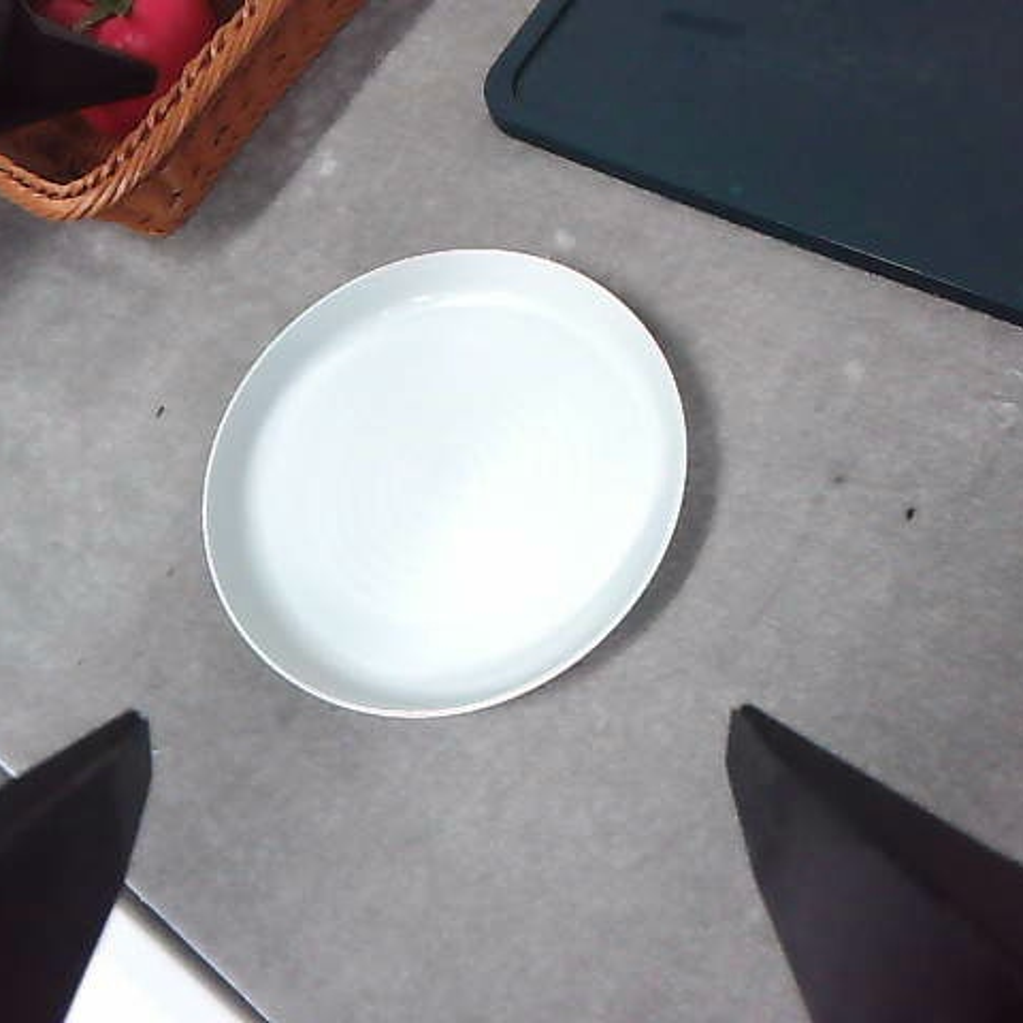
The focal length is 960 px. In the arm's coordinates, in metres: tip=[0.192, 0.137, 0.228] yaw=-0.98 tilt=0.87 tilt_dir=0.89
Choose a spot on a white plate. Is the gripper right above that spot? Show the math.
White plate: at (448, 463)
Where the gripper would land: (659, 879)
Gap right in the image ≈ -0.064 m
Gap up in the image ≈ 0.150 m
Image right, in the arm's axes = (cos(yaw), sin(yaw)) = (cos(-0.98), sin(-0.98)) = (0.557, -0.830)
Image up, in the arm's axes = (-sin(yaw), cos(yaw)) = (0.830, 0.557)
Move = gap right · image right + gap up · image up = -0.064 · (0.557, -0.830) + 0.150 · (0.830, 0.557) = (0.089, 0.137) m
Goal = tip + move = (0.192, 0.137) + (0.089, 0.137) = (0.281, 0.274) m
Distance to move = √(0.089² + 0.137²) = 0.163 m
Lined up (within 0.02 m)? 0.163 ≥ 0.02, so no
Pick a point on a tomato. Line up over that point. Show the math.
Tomato: at (163, 33)
Where the gripper would land: (659, 879)
Gap right in the image ≈ -0.180 m
Gap up in the image ≈ 0.358 m
Image right, in the arm's axes = (cos(yaw), sin(yaw)) = (cos(-0.98), sin(-0.98)) = (0.557, -0.830)
Image up, in the arm's axes = (-sin(yaw), cos(yaw)) = (0.830, 0.557)
Move = gap right · image right + gap up · image up = -0.180 · (0.557, -0.830) + 0.358 · (0.830, 0.557) = (0.197, 0.349) m
Goal = tip + move = (0.192, 0.137) + (0.197, 0.349) = (0.389, 0.486) m
Distance to move = √(0.197² + 0.349²) = 0.401 m
Lined up to begin with (within 0.02 m)? 0.401 ≥ 0.02, so no
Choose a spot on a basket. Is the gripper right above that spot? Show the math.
Basket: at (145, 180)
Where the gripper would land: (659, 879)
Gap right in the image ≈ -0.184 m
Gap up in the image ≈ 0.281 m
Image right, in the arm's axes = (cos(yaw), sin(yaw)) = (cos(-0.98), sin(-0.98)) = (0.557, -0.830)
Image up, in the arm's axes = (-sin(yaw), cos(yaw)) = (0.830, 0.557)
Move = gap right · image right + gap up · image up = -0.184 · (0.557, -0.830) + 0.281 · (0.830, 0.557) = (0.131, 0.309) m
Goal = tip + move = (0.192, 0.137) + (0.131, 0.309) = (0.323, 0.446) m
Distance to move = √(0.131² + 0.309²) = 0.336 m
Lined up (within 0.02 m)? 0.336 ≥ 0.02, so no
